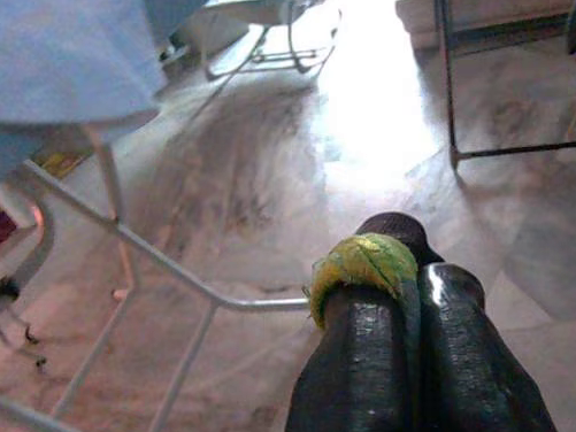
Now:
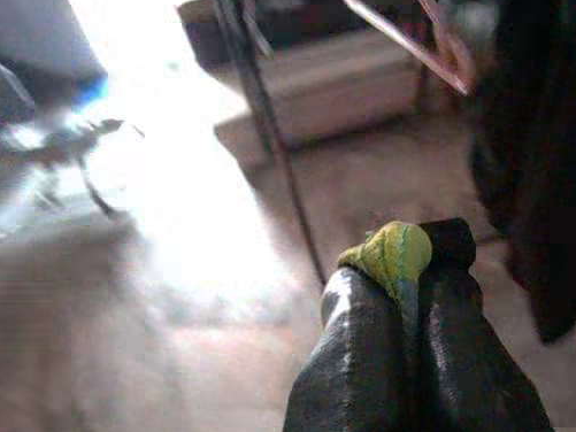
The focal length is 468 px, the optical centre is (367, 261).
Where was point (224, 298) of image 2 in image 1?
[372, 147]
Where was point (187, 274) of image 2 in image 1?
[349, 124]
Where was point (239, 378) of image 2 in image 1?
[368, 202]
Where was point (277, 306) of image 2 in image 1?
[412, 160]
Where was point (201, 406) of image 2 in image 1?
[337, 214]
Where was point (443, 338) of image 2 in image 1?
on the gripper
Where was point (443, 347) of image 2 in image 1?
on the gripper
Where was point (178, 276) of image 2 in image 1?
[341, 125]
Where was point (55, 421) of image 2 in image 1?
[241, 202]
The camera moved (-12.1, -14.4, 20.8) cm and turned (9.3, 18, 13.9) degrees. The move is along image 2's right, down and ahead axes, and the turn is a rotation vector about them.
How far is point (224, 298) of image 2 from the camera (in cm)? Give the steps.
In image 1: (372, 147)
Lens distortion: small
With the camera's turn undone = (372, 147) rotated by (-9.3, -18, -13.9) degrees = (204, 241)
Shift in y = 241 - 298 = -57 px
Pixels from centre = 241 - 261 = -20 px
Depth = (focal length * move down - pixels from centre * move ahead) / shift = (468 * (-14.4) - (-20) * 20.8) / (-57) = (-6739.2 - (-416)) / (-57) = -6323.2 / (-57) = 110.9 cm
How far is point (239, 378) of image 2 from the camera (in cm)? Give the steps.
In image 1: (368, 202)
Lens distortion: small
With the camera's turn undone = (368, 202) rotated by (-9.3, -18, -13.9) degrees = (212, 297)
Shift in y = 297 - 378 = -81 px
Pixels from centre = 297 - 261 = 36 px
Depth = (focal length * move down - pixels from centre * move ahead) / shift = (468 * (-14.4) - 36 * 20.8) / (-81) = (-6739.2 - 748.8) / (-81) = -7488 / (-81) = 92.4 cm
